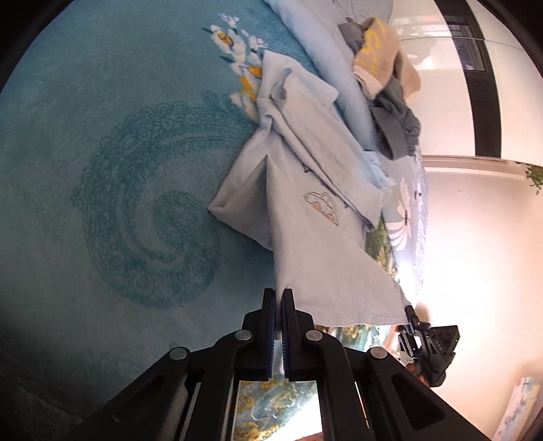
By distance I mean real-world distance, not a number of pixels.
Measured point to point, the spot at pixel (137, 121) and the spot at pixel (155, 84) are four centimetres apart.
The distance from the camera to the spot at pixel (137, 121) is twelve centimetres.
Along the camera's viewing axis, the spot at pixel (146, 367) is thirteen centimetres out.
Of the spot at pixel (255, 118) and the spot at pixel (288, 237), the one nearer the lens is the spot at pixel (288, 237).
